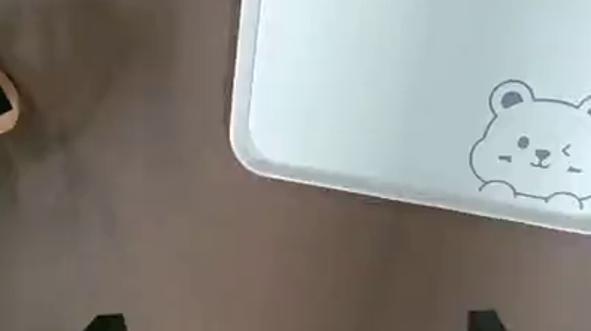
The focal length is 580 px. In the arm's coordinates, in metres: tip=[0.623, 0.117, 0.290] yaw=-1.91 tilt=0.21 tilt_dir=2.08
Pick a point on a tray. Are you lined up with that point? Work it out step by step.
Tray: at (463, 54)
Going straight down, the gripper lands at: (377, 84)
Error right in the picture ≈ 0.061 m
Error up in the picture ≈ 0.024 m
Picture right, in the arm's axes = (cos(yaw), sin(yaw)) = (cos(-1.91), sin(-1.91)) = (-0.333, -0.943)
Picture up, in the arm's axes = (-sin(yaw), cos(yaw)) = (0.943, -0.333)
Move = error right * picture right + error up * picture up = 0.061 * (-0.333, -0.943) + 0.024 * (0.943, -0.333) = (0.002, -0.066) m
Target = tip + move = (0.623, 0.117) + (0.002, -0.066) = (0.625, 0.051) m
Length of the move = sqrt(0.002^2 + (-0.066)^2) = 0.066 m
Lined up (within 0.02 m)? 0.066 >= 0.02, so no
